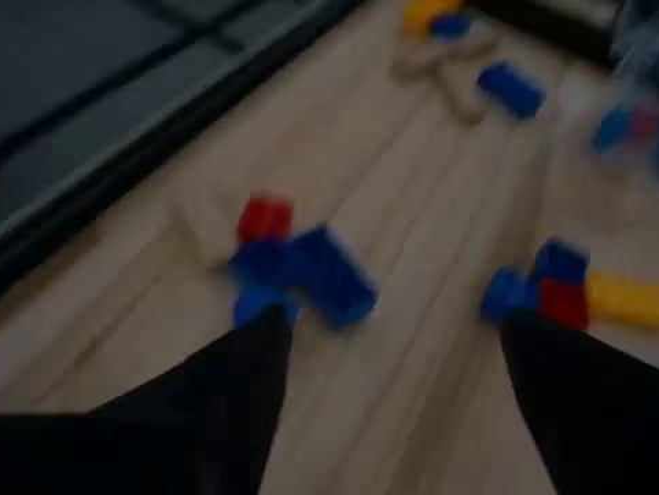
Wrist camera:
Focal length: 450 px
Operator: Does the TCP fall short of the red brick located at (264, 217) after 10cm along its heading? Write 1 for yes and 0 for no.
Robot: 1
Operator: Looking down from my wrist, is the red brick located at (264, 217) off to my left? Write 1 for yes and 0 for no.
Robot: 1
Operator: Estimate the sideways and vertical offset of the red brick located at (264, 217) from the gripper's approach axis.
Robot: 7.7cm to the left and 2.6cm down
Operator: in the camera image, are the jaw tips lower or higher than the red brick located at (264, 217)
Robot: lower
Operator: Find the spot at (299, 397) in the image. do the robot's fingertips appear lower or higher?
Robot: higher
